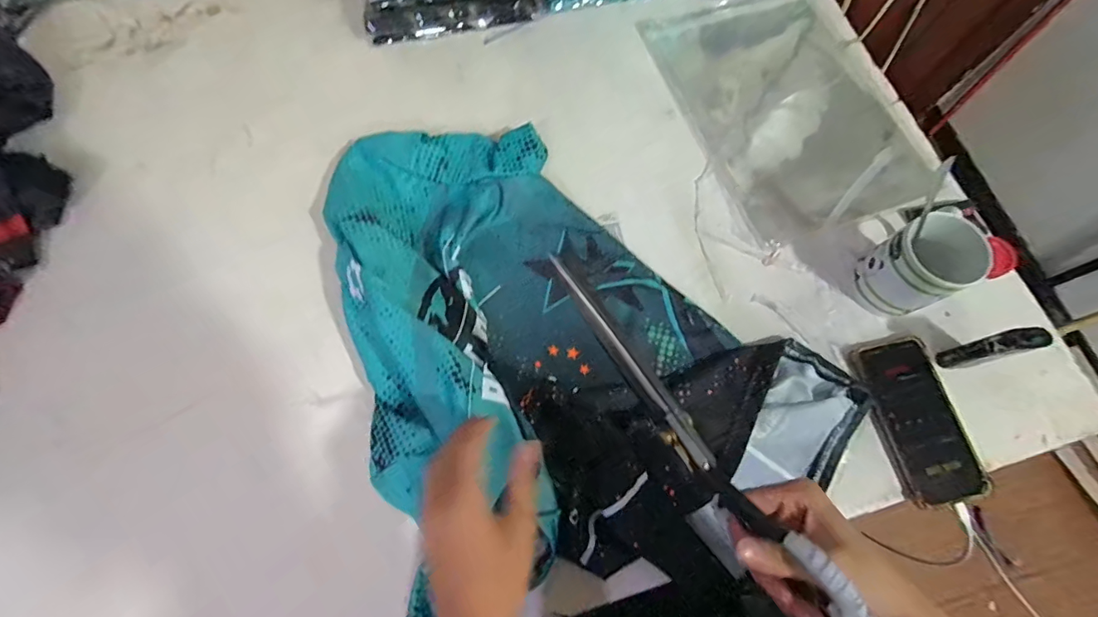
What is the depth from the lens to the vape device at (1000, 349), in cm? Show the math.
Edges: (935, 360), (1051, 333)
Actual span parallel to the image plane ≈ 12.0 cm
Span in the image = √((1051 − 935)² + (360 − 333)²) = 119 px
Focal length ≈ 470 px
Depth = focal length × actual span / span in the image = 470 × 12.0 / 119 = 47.4 cm
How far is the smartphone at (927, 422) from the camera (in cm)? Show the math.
Edges: (882, 343), (954, 503)
Actual span parallel to the image plane ≈ 18.2 cm
Span in the image = √((954 − 882)² + (503 − 343)²) = 175 px
Depth = focal length × actual span / span in the image = 470 × 18.2 / 175 = 48.9 cm
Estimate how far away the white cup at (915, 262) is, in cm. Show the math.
Edges: (857, 295), (987, 235)
Actual span parallel to the image plane ≈ 15.2 cm
Span in the image = √((987 − 857)² + (295 − 235)²) = 143 px
Depth = focal length × actual span / span in the image = 470 × 15.2 / 143 = 50.0 cm
